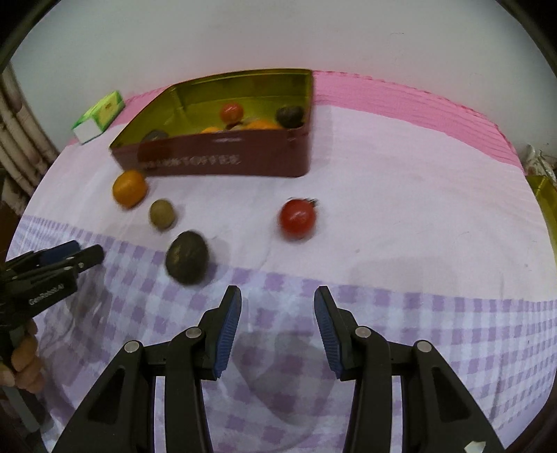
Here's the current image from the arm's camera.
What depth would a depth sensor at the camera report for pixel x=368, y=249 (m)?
0.148
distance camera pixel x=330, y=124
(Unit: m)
0.227
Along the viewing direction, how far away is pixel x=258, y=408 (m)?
0.103
